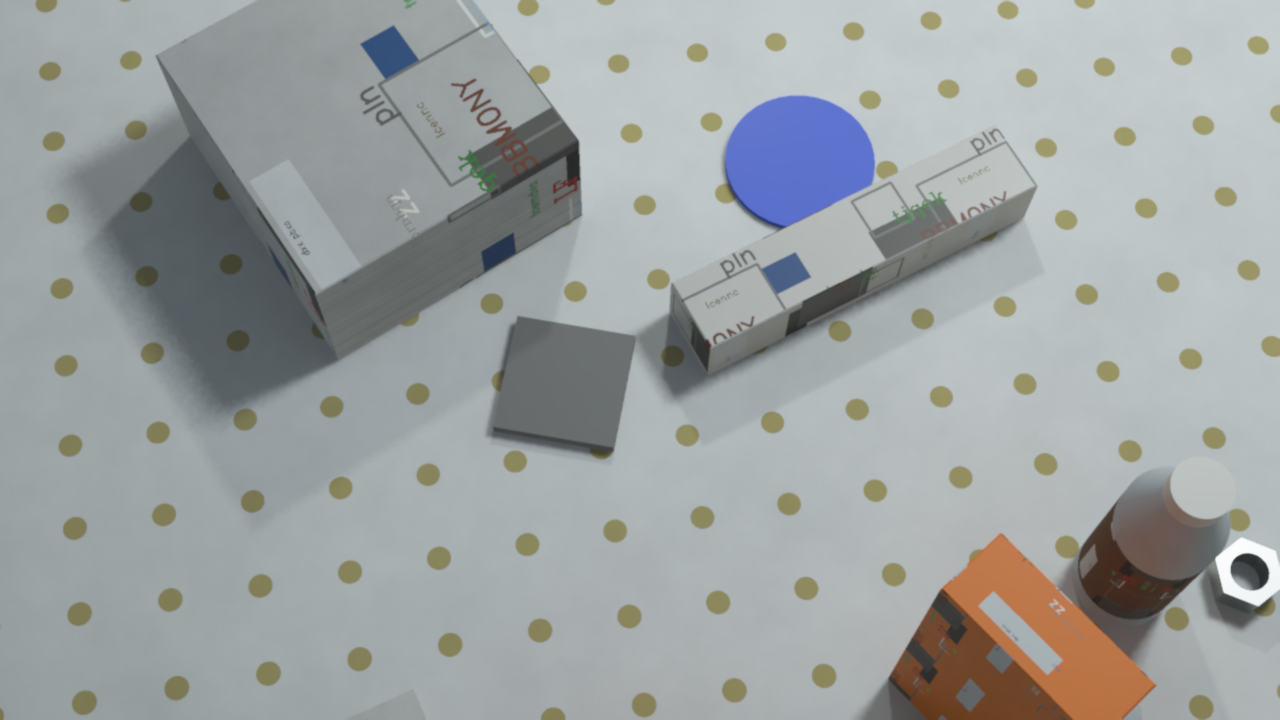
Where along the depth axis is the box located at <850, 249>, counting from the camera in centimeters? Just the number.
103.2
Figure out the depth difference between the tile located at <564, 383> and the closer point at <1209, 525>
I need it in centimeters. Just the number.
16.6
Estimate how far from the lens the point at <560, 577> is. I need it in centimeters. Just the number.
100.3
